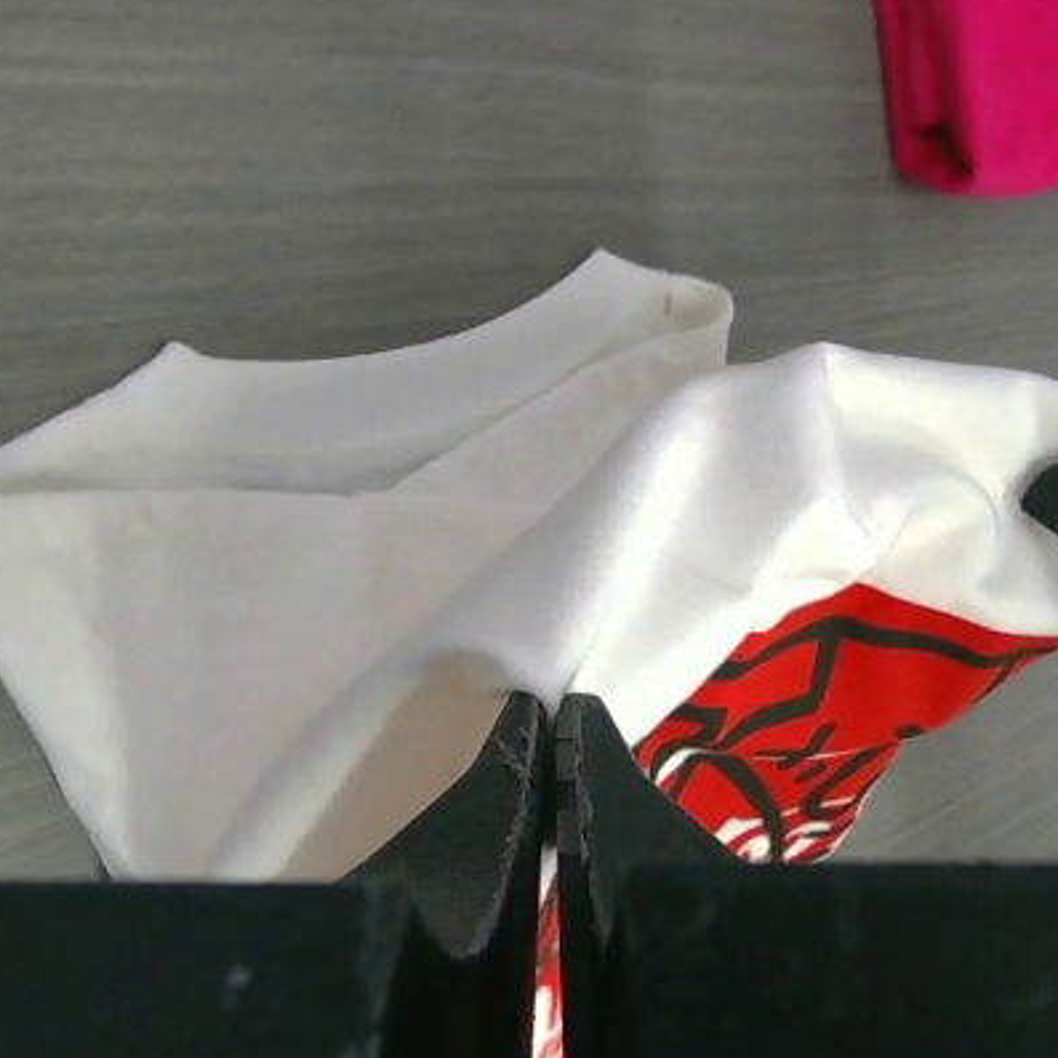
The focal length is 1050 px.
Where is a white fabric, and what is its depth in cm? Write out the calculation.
Pixel: (254, 590)
Opposite edges: (9, 690), (992, 370)
Span in pixels = √((992 - 9)² + (690 - 370)²) = 1034 px
Actual span ≈ 24.7 cm
Depth = focal length · actual span / span in pixels = 1050 · 24.7 / 1034 = 25.1 cm
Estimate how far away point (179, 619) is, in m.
0.265
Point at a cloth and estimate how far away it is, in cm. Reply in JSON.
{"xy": [1043, 59], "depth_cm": 44.1}
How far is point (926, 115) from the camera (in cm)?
41.8
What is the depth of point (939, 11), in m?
0.402
